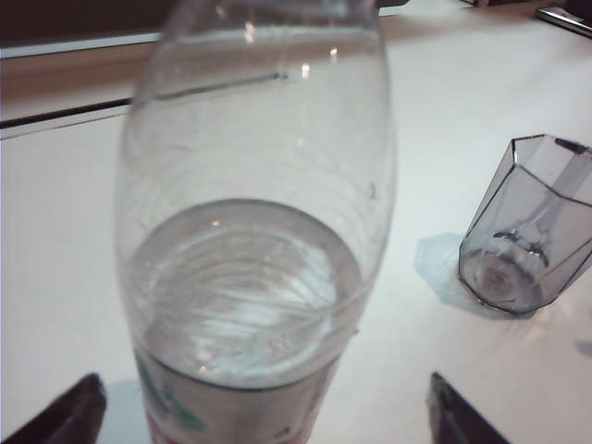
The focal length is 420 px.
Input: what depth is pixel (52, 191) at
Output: Approx. 0.313m.
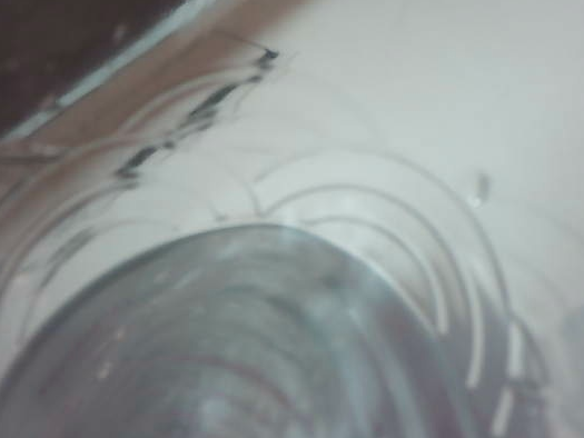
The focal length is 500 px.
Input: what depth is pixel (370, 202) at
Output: Approx. 0.306m.
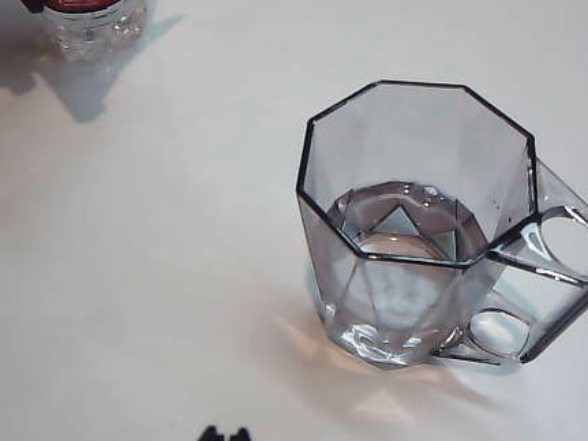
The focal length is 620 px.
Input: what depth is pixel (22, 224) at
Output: Approx. 0.319m.
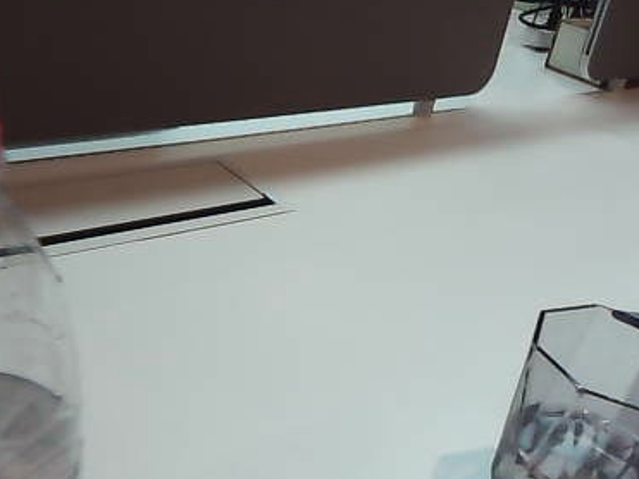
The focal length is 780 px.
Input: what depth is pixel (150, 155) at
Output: Approx. 0.713m.
